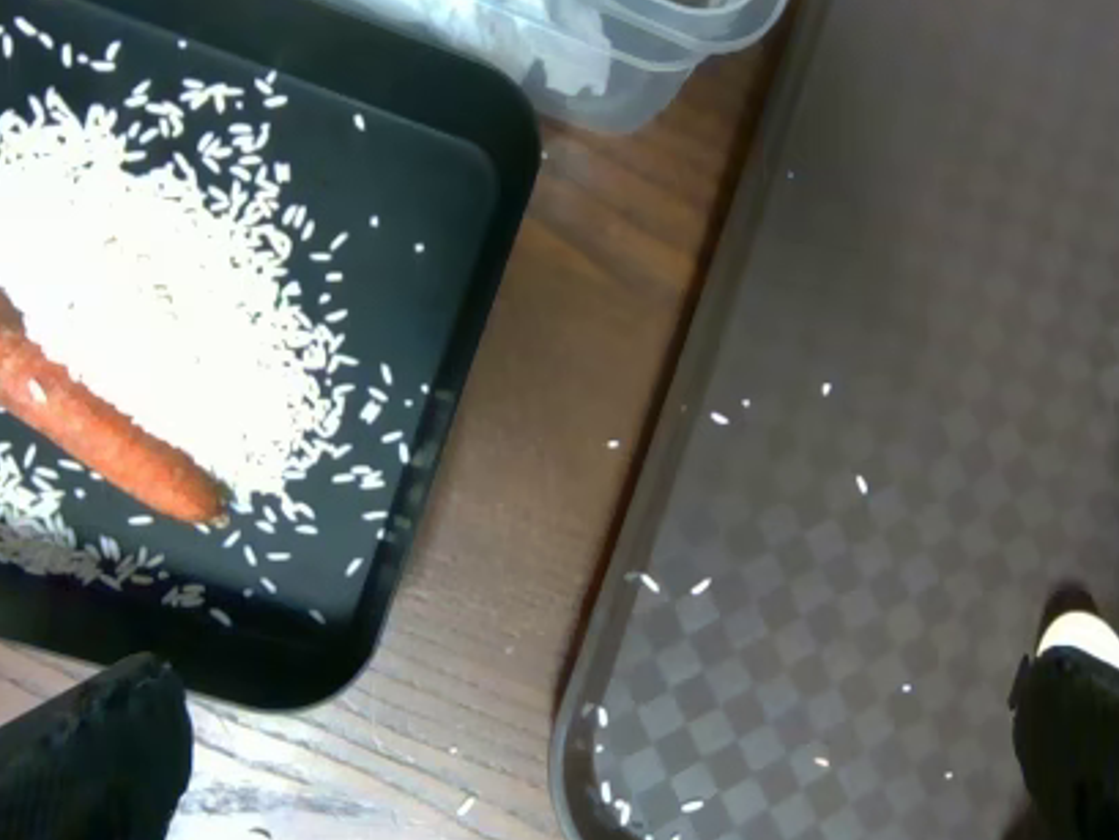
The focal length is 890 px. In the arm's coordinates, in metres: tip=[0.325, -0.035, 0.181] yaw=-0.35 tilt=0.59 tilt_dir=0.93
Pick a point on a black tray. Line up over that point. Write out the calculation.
Black tray: at (428, 168)
Where the gripper would land: (475, 553)
Error right in the image ≈ -0.018 m
Error up in the image ≈ 0.123 m
Image right, in the arm's axes = (cos(yaw), sin(yaw)) = (cos(-0.35), sin(-0.35)) = (0.939, -0.343)
Image up, in the arm's axes = (-sin(yaw), cos(yaw)) = (0.343, 0.939)
Move = error right * image right + error up * image up = -0.018 * (0.939, -0.343) + 0.123 * (0.343, 0.939) = (0.025, 0.122) m
Goal = tip + move = (0.325, -0.035) + (0.025, 0.122) = (0.350, 0.087) m
Distance to move = sqrt(0.025^2 + 0.122^2) = 0.125 m
Lined up before moving (within 0.02 m)? 0.125 >= 0.02, so no
